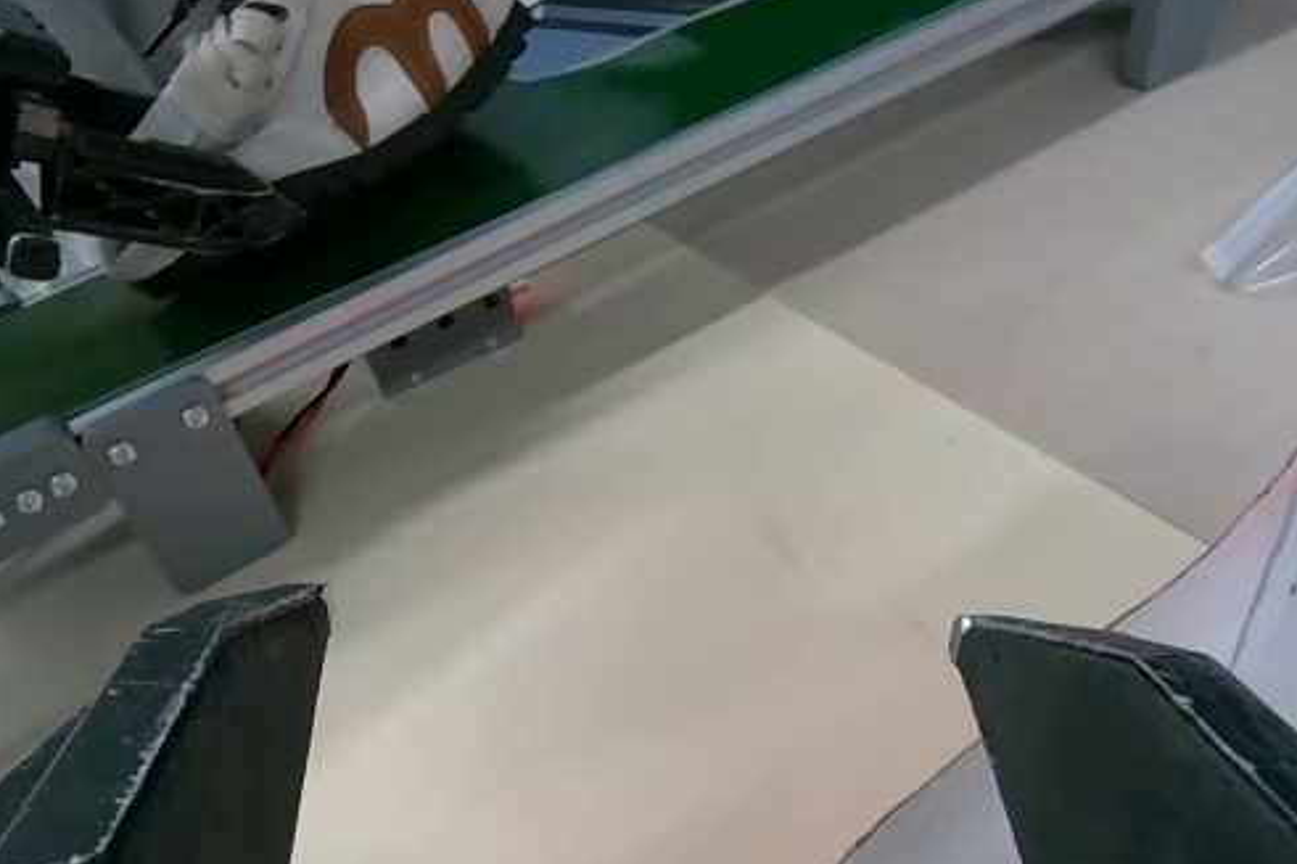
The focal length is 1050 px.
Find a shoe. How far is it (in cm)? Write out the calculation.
Position in the image: (350, 56)
Opposite edges: (170, 76), (503, 76)
Span in the image = 503 - 170 = 333 px
Physical span ≈ 10.4 cm
Distance from the camera = focal length * physical span / span in the image = 1050 * 10.4 / 333 = 32.8 cm
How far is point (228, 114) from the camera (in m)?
0.309
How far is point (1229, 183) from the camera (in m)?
0.379
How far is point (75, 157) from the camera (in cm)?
26.9
